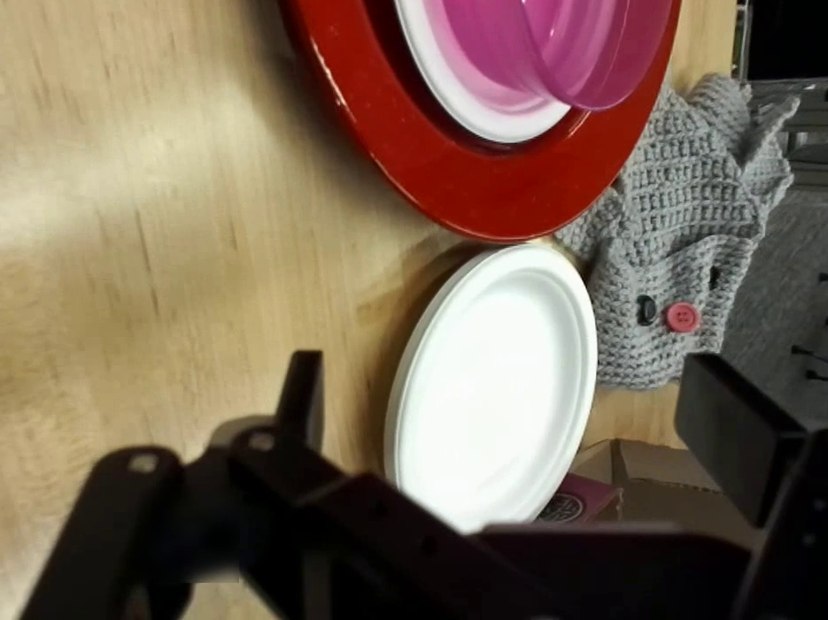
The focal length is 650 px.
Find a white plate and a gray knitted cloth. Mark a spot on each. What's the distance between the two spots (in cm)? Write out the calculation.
White plate: at (492, 400), depth ≈ 32.2 cm
Gray knitted cloth: at (684, 204), depth ≈ 37.3 cm
Gap in the image plane ≈ 15.8 cm
Depth gap = 37.3 − 32.2 = 5.1 cm
Straight-line distance = √(gap in the image plane² + depth gap²) = √(15.8² + 5.1²) = 16.6 cm
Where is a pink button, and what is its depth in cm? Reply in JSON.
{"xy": [682, 317], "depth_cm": 37.4}
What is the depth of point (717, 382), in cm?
14.1
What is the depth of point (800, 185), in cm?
162.7
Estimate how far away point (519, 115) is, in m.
0.271
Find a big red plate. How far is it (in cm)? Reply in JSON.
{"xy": [471, 192], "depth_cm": 25.6}
